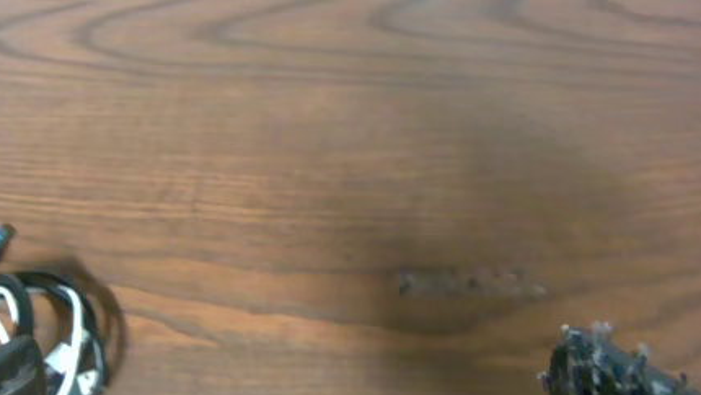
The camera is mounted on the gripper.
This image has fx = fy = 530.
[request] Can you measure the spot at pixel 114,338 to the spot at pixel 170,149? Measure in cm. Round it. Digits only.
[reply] 13
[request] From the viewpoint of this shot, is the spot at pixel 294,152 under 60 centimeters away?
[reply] Yes.
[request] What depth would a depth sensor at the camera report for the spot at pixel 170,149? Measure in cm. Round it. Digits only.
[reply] 35
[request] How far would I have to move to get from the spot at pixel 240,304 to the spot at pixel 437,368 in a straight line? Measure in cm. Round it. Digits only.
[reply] 11
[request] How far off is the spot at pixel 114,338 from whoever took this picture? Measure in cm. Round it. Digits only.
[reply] 29
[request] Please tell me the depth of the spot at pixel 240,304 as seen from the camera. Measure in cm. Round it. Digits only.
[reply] 30
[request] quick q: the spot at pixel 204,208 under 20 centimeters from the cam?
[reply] No.
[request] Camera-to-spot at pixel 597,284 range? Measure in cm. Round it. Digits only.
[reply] 31
